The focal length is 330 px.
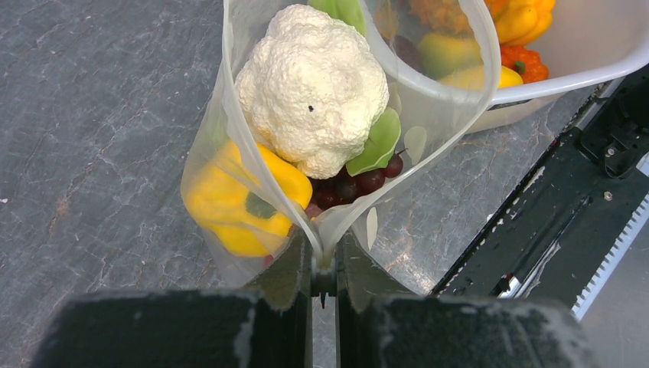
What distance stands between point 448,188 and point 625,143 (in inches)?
9.36

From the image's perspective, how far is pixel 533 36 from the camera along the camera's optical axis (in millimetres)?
368

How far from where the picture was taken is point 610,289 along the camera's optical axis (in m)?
0.358

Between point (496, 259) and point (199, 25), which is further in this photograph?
point (199, 25)

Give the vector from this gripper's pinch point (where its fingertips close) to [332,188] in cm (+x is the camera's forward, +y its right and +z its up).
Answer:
(10.1, 0.4, 1.6)

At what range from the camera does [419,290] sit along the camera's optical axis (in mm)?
343

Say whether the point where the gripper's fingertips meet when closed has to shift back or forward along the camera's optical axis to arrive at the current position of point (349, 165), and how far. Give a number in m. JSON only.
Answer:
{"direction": "forward", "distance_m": 0.088}

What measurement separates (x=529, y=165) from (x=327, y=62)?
31.5 cm

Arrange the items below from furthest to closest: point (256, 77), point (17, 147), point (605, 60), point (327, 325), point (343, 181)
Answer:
point (17, 147) → point (605, 60) → point (343, 181) → point (256, 77) → point (327, 325)

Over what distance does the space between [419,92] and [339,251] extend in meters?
0.172

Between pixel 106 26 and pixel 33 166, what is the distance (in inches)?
7.32

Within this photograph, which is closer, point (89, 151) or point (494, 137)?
point (89, 151)

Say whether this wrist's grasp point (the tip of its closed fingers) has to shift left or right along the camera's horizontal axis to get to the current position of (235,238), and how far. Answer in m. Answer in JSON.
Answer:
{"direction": "left", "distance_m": 0.052}

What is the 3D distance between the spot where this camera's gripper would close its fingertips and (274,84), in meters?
0.100

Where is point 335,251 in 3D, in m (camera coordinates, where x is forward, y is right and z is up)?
(0.109, 0.002, -0.022)

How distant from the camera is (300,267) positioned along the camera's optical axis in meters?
0.091

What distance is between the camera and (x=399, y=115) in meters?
0.247

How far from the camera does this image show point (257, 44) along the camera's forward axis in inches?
8.47

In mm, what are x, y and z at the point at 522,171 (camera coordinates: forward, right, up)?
(391, 229, 16)

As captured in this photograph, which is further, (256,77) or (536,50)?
(536,50)

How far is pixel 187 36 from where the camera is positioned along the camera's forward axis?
1.323 ft

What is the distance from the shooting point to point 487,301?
0.108 ft

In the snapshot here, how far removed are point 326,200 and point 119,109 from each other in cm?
28.1

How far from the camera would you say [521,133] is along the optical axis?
406 mm

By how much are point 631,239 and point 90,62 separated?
660mm

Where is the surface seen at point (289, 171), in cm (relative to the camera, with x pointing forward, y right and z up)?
(21.3, -2.6, 0.9)

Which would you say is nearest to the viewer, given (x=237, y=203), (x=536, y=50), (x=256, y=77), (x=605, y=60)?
(x=237, y=203)
